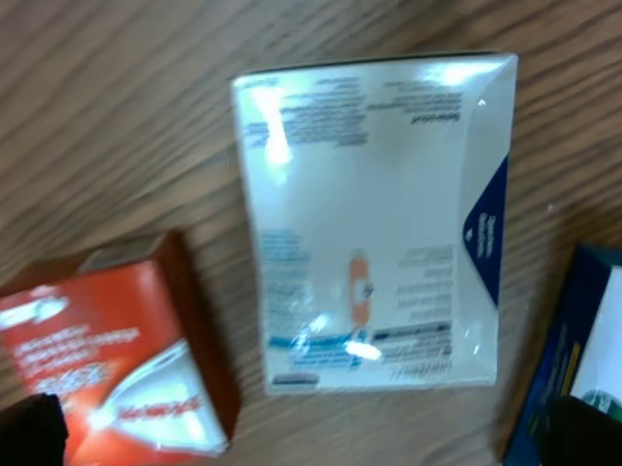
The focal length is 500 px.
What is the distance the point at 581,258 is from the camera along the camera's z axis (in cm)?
18.7

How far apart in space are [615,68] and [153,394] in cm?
20.1

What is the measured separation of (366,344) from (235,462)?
0.114 metres

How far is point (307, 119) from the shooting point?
14.5cm

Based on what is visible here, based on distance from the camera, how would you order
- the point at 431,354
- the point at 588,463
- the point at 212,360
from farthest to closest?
the point at 212,360 → the point at 431,354 → the point at 588,463

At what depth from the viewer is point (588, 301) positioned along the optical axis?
17.8 cm

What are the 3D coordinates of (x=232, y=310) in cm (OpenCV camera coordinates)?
(-3.3, 3.3, 21.0)

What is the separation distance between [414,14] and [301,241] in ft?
0.281

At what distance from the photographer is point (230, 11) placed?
0.564 ft

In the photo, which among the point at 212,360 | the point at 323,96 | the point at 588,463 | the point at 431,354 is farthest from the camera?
the point at 212,360

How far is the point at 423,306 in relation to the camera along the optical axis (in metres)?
0.165

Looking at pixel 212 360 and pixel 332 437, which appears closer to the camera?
pixel 212 360

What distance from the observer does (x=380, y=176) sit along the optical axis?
0.495 ft

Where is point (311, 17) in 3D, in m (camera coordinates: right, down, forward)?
(0.000, -0.073, 0.171)

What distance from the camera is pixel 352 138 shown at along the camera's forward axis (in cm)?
14.7

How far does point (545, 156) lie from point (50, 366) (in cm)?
19.9

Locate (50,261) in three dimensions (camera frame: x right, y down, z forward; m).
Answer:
(-0.110, 0.012, 0.206)

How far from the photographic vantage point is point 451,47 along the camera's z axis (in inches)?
6.77

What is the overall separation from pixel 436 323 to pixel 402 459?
9.7 centimetres

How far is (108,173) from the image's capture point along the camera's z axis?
0.633 feet

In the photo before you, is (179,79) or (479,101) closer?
(479,101)

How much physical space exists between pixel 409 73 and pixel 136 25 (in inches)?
3.90

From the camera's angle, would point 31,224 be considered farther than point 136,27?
Yes
